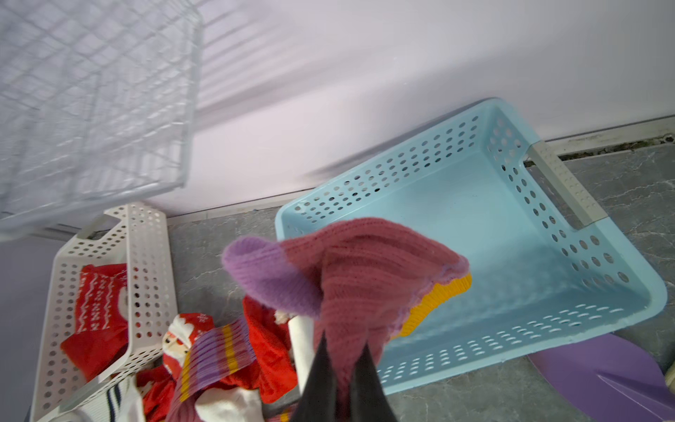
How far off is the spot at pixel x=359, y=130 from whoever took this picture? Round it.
roughly 27 cm

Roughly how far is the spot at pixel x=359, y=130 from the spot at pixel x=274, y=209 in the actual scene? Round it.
roughly 23 cm

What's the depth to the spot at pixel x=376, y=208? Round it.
roughly 35 cm

